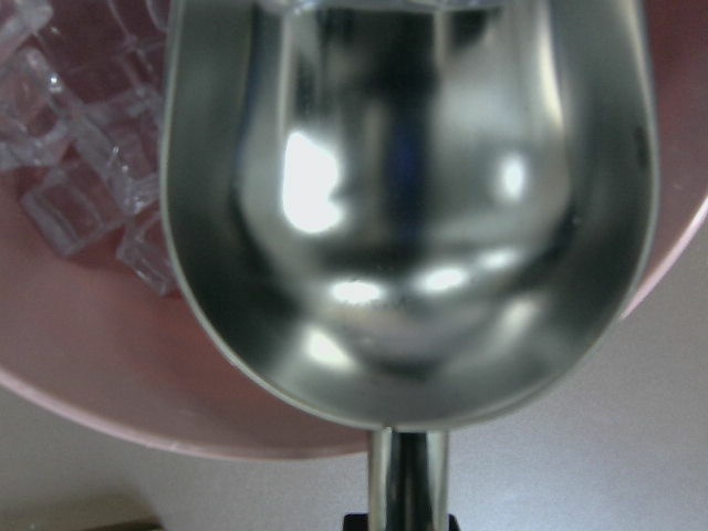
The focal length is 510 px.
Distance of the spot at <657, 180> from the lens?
5in
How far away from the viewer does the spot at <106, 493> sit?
9in
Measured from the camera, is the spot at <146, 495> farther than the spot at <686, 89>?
Yes
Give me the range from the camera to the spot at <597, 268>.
4in
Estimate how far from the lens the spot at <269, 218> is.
5in
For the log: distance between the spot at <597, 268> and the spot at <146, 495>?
9in
